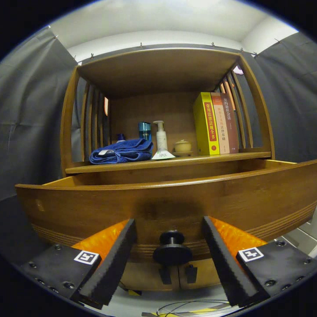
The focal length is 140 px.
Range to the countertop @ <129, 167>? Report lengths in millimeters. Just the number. 325
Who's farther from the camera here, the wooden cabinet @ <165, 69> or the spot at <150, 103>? spot at <150, 103>
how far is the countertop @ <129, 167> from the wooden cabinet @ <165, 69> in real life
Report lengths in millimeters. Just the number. 415
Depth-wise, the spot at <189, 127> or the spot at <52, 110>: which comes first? spot at <189, 127>
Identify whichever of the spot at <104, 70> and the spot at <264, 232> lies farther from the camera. spot at <104, 70>
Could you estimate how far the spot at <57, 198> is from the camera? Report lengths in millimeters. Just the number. 153
